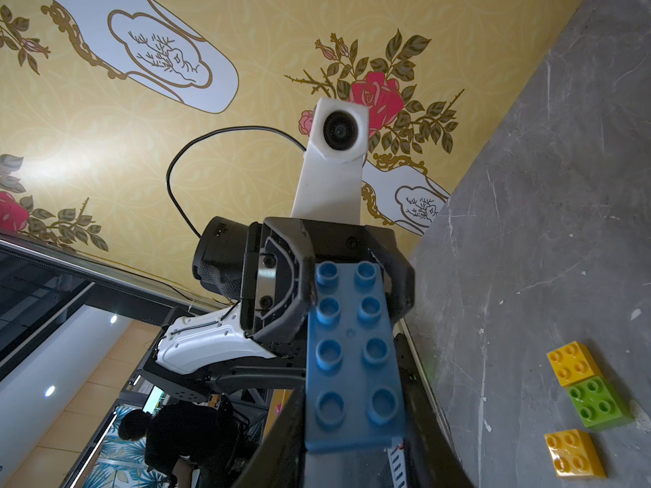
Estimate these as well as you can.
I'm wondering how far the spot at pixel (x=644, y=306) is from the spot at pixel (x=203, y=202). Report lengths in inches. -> 29.0 in
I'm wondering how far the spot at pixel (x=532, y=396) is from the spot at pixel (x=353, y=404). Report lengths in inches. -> 12.5 in
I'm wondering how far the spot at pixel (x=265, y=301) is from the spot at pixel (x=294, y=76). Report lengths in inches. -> 19.8 in
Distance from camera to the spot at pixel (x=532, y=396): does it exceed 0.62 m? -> No
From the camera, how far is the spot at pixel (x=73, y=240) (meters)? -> 0.713 m
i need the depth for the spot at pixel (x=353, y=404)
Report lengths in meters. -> 0.084 m
